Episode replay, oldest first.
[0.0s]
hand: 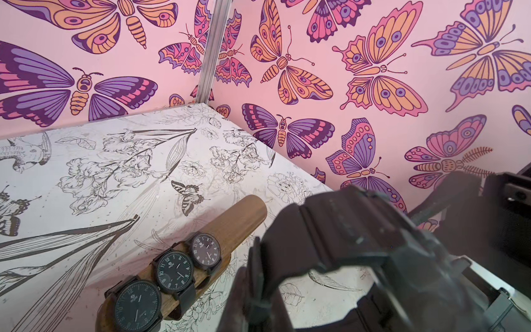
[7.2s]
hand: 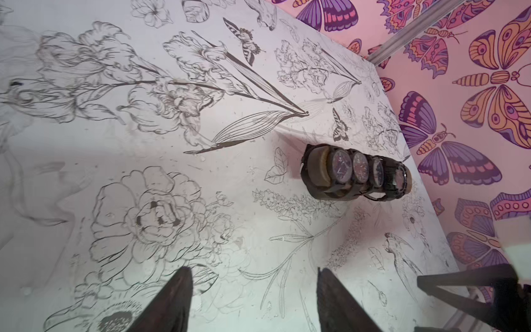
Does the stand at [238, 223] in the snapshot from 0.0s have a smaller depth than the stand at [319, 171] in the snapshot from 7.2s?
No
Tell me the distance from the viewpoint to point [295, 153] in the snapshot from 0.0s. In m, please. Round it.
0.73 metres
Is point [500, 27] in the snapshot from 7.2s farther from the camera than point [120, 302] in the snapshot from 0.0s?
Yes
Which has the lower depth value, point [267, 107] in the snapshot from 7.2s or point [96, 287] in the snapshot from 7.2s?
Point [96, 287] in the snapshot from 7.2s
